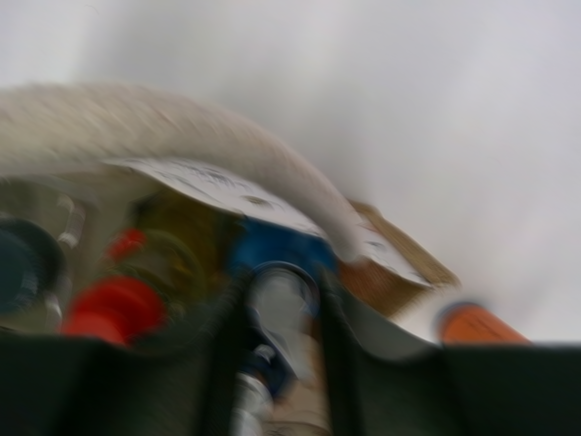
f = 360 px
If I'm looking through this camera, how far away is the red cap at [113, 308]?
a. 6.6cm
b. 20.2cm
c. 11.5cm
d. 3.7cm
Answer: c
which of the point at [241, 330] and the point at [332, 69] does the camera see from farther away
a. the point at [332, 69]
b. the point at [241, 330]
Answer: a
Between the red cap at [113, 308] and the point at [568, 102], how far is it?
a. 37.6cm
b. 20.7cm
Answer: a
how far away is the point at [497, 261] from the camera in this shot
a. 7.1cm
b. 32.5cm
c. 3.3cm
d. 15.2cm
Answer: b
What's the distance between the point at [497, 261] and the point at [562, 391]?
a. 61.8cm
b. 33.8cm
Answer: b
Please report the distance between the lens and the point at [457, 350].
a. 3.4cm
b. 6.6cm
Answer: a
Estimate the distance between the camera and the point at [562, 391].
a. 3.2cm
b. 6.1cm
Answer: a
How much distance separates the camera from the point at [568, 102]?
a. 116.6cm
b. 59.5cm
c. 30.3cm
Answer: c
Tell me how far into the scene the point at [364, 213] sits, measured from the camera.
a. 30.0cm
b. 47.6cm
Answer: a
